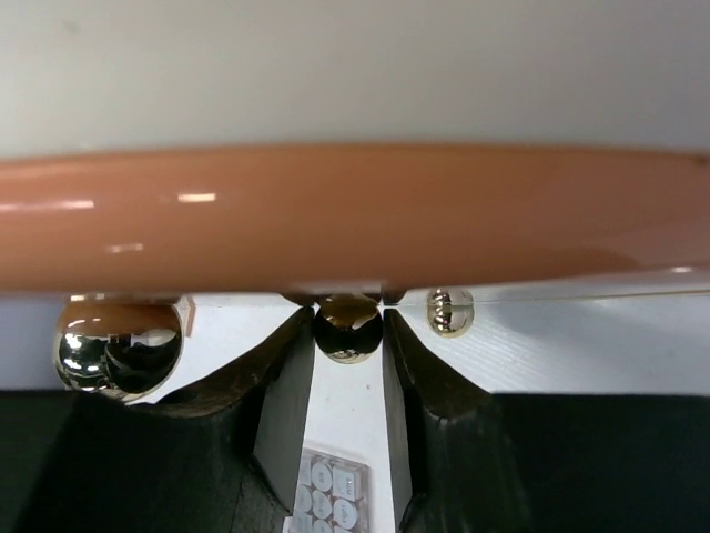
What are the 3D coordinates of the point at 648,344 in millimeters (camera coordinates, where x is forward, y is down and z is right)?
(205, 39, 135)

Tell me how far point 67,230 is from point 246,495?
0.161ft

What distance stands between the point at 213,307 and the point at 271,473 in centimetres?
35.8

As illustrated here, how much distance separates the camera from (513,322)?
244mm

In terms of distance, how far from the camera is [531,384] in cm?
23.7

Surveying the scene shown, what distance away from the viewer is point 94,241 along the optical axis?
0.065 meters

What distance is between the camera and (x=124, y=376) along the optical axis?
0.086 metres

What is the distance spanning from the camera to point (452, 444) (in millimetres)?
45

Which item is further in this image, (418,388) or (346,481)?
(346,481)

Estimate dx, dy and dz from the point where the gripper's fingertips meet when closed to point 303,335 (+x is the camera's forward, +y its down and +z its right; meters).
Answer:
(-0.027, 0.001, -0.011)

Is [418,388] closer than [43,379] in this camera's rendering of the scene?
Yes

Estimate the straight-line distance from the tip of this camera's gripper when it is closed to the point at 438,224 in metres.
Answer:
0.090

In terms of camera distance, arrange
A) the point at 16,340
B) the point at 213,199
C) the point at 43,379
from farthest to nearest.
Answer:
the point at 43,379, the point at 16,340, the point at 213,199

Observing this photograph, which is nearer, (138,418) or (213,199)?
(138,418)

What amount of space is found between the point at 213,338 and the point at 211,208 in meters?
0.379

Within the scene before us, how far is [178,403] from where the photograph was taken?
0.231ft

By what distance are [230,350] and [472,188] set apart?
0.372 meters

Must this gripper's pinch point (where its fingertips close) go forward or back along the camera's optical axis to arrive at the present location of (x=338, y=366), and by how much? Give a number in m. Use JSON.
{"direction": "forward", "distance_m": 0.170}

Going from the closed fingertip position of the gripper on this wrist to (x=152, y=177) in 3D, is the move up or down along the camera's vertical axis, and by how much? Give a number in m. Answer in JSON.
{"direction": "up", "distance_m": 0.032}

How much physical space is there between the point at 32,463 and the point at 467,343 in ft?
0.809

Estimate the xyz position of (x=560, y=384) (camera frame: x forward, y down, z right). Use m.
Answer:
(0.228, 0.064, 0.103)

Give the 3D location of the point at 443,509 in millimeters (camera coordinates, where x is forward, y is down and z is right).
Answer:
(52, 29, 9)

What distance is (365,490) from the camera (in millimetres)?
298

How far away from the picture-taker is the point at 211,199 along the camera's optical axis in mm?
63

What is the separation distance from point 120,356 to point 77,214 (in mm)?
34

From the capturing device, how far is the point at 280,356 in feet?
0.322

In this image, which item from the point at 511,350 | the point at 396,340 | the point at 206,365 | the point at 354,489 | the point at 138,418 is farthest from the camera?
the point at 206,365
